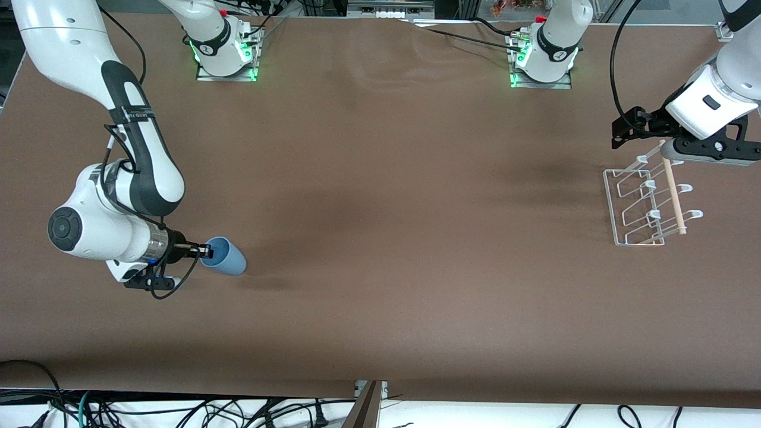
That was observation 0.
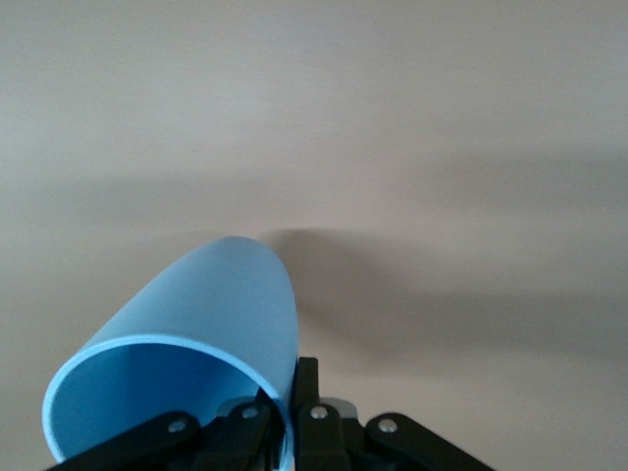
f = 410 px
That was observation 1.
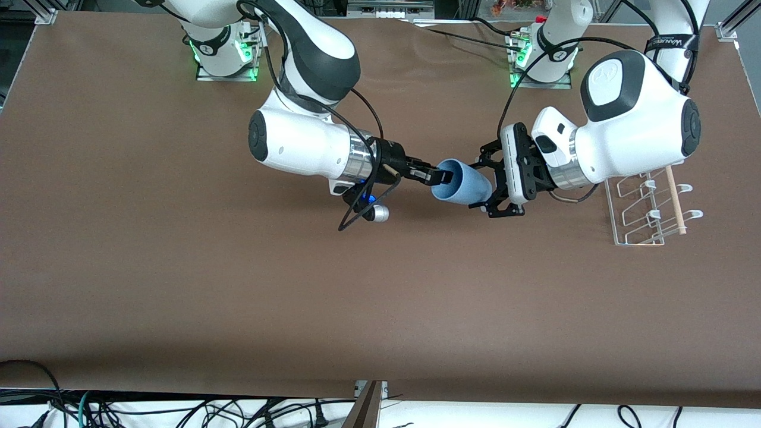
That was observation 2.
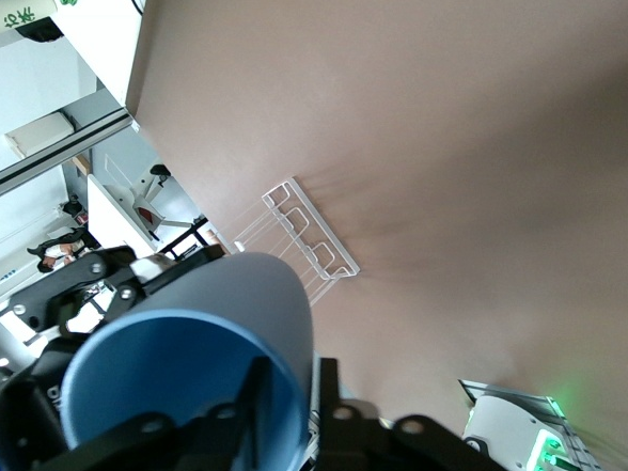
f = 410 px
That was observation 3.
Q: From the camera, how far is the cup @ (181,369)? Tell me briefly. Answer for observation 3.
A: The cup @ (181,369) sits about 19.8 cm away.
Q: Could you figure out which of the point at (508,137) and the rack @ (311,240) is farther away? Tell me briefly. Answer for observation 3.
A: I think the rack @ (311,240).
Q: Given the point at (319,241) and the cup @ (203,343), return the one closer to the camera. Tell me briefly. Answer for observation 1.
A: It's the cup @ (203,343).
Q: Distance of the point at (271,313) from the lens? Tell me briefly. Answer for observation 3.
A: Somewhere near 14.7 cm.
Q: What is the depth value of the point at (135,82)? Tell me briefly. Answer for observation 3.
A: Close to 99.6 cm.
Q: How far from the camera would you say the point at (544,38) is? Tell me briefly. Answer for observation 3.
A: Maybe 35.1 cm.
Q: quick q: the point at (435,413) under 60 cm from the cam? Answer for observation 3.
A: no
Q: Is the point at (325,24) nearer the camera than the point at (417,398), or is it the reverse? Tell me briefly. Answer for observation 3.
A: That's the point at (325,24).
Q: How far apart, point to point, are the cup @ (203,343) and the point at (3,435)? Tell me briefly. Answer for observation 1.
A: Around 35.6 cm.
